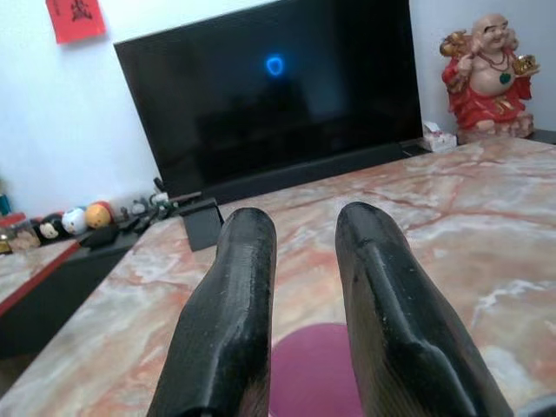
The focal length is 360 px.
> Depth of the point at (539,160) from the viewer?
61.9 cm
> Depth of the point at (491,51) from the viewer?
123.8 cm
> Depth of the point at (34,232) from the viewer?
150.9 cm
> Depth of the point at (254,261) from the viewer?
7.2 cm
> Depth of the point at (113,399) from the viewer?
33.7 cm
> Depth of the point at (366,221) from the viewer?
8.8 cm
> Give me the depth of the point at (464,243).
43.3 cm
